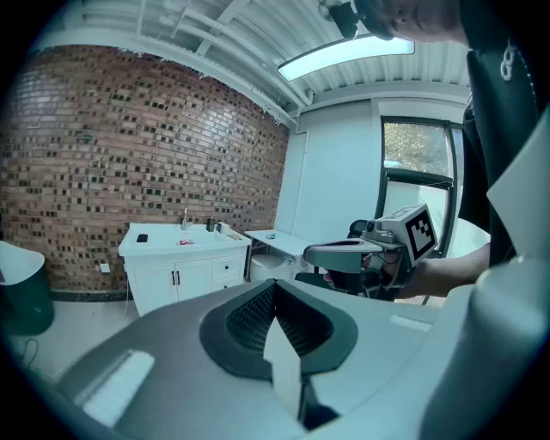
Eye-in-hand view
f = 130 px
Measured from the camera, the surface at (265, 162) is 1.76 metres away.
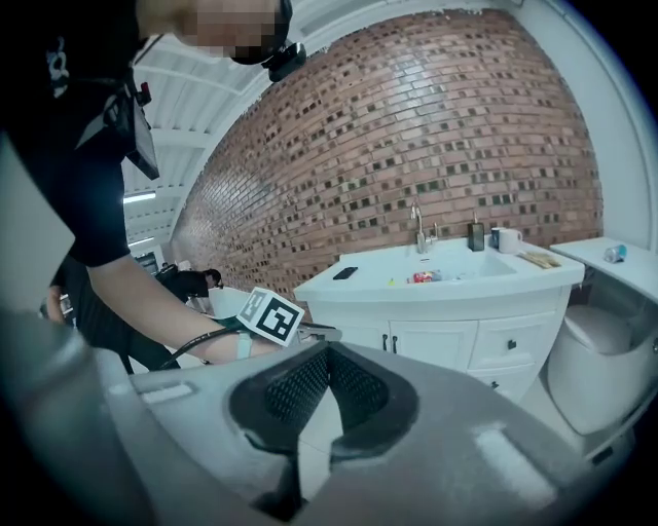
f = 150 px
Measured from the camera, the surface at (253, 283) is 1.71 metres away.
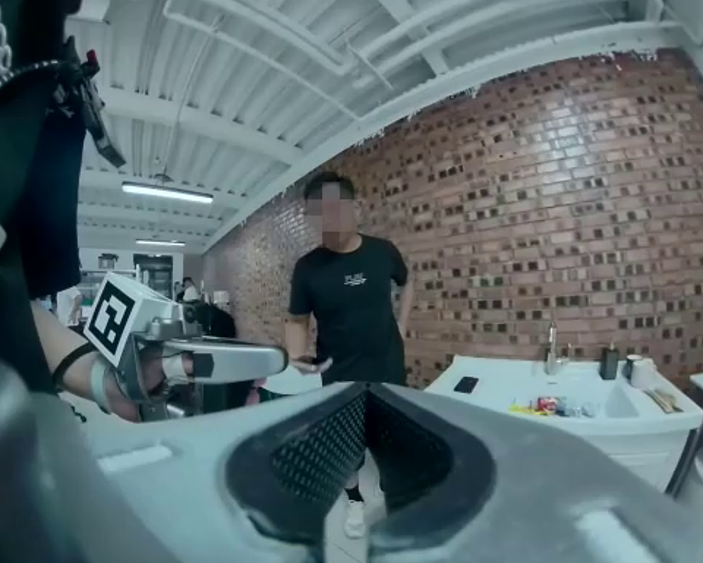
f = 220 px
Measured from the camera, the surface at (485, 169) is 1.02 metres away.
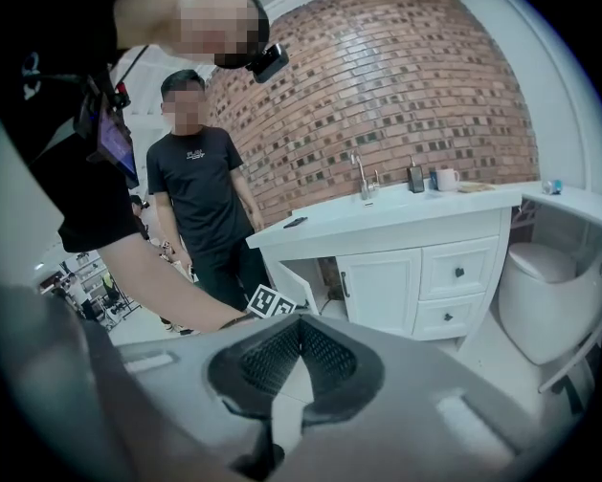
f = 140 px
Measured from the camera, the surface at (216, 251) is 0.74 metres away.
